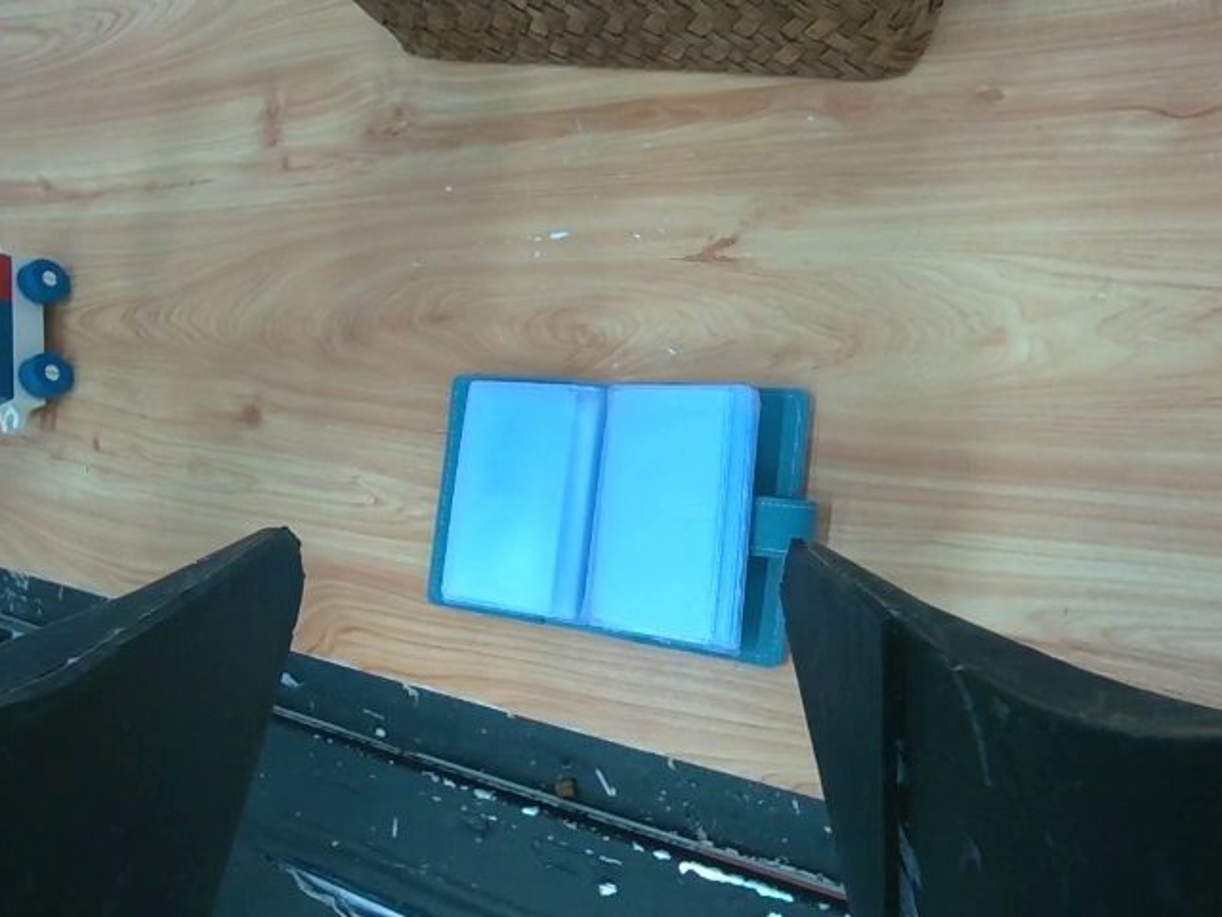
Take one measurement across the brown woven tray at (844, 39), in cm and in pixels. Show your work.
Real size ≈ 22.5 cm
Opposite edges: (400, 40), (928, 40)
Size in pixels = 928 - 400 = 528 px
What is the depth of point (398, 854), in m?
0.37
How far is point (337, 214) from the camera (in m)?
0.43
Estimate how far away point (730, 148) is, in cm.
33.9
